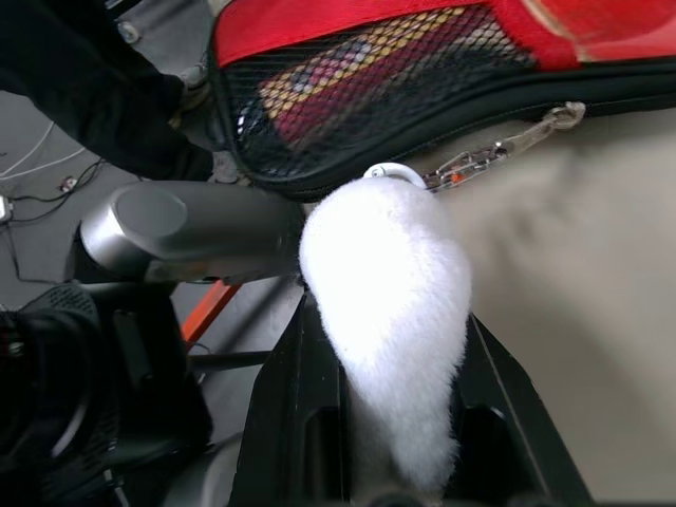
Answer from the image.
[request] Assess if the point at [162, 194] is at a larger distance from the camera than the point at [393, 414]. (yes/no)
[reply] yes
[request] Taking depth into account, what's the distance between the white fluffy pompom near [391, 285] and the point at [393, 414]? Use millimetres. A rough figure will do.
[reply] approximately 19 millimeters
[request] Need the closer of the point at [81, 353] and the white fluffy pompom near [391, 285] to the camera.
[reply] the white fluffy pompom near [391, 285]
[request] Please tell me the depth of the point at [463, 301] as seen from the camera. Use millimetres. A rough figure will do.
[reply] approximately 70 millimeters
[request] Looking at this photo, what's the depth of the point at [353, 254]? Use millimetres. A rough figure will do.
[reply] approximately 67 millimeters
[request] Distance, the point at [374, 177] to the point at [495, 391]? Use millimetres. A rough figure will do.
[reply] approximately 42 millimeters
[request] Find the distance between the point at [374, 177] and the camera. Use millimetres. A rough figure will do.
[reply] approximately 77 millimeters
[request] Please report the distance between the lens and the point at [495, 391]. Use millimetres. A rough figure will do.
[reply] approximately 61 millimeters
